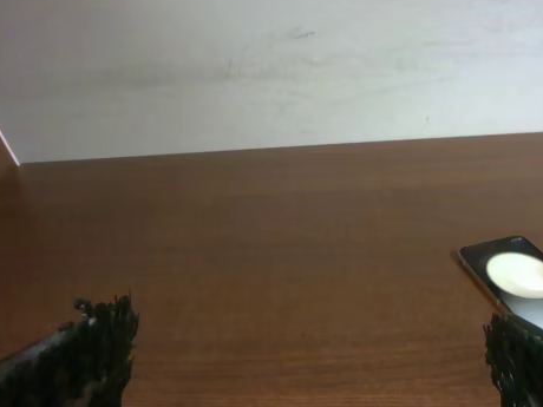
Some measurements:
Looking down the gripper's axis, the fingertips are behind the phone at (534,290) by 0.175 metres.
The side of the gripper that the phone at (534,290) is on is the right.
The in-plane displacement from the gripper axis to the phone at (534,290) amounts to 0.177 metres to the right and 0.135 metres down.
